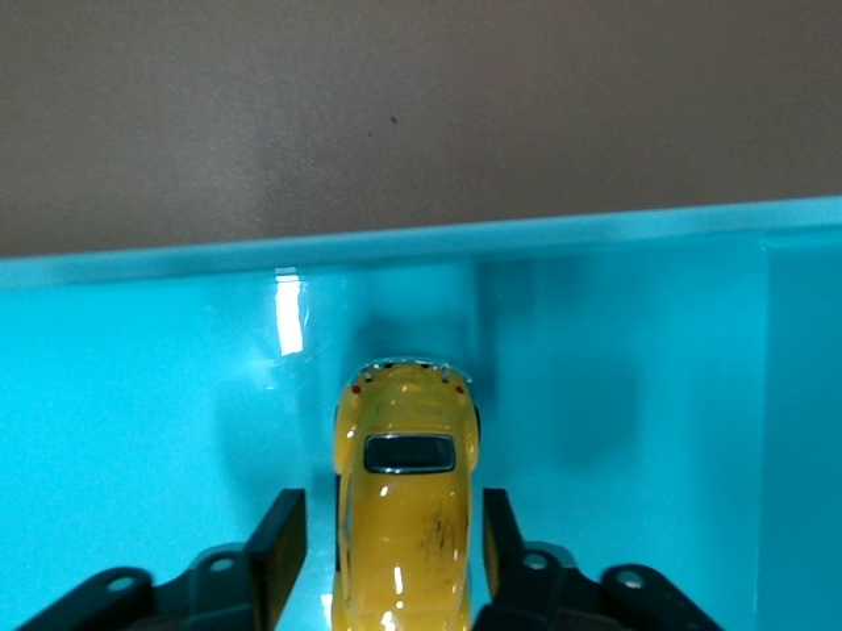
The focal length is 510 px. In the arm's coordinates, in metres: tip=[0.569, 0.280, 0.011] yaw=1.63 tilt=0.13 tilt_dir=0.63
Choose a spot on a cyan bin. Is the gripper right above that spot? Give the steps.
Cyan bin: at (146, 395)
Spot straight below the gripper: (393, 513)
Offset right in the image ~ -0.081 m
Offset up in the image ~ 0.037 m
Image right, in the arm's axes = (cos(yaw), sin(yaw)) = (cos(1.63), sin(1.63)) = (-0.059, 0.998)
Image up, in the arm's axes = (-sin(yaw), cos(yaw)) = (-0.998, -0.059)
Move = offset right * image right + offset up * image up = -0.081 * (-0.059, 0.998) + 0.037 * (-0.998, -0.059) = (-0.032, -0.083) m
Goal = tip + move = (0.569, 0.280) + (-0.032, -0.083) = (0.537, 0.197) m
Distance to move = sqrt((-0.032)**2 + (-0.083)**2) = 0.089 m
Lined up (within 0.02 m)? 0.089 >= 0.02, so no
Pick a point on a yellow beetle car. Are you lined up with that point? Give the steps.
Yellow beetle car: at (403, 505)
Spot straight below the gripper: (393, 513)
Offset right in the image ~ 0.003 m
Offset up in the image ~ 0.017 m
Image right, in the arm's axes = (cos(yaw), sin(yaw)) = (cos(1.63), sin(1.63)) = (-0.059, 0.998)
Image up, in the arm's axes = (-sin(yaw), cos(yaw)) = (-0.998, -0.059)
Move = offset right * image right + offset up * image up = 0.003 * (-0.059, 0.998) + 0.017 * (-0.998, -0.059) = (-0.017, 0.002) m
Goal = tip + move = (0.569, 0.280) + (-0.017, 0.002) = (0.552, 0.282) m
Distance to move = sqrt((-0.017)**2 + 0.002**2) = 0.017 m
Lined up (within 0.02 m)? 0.017 < 0.02, so yes
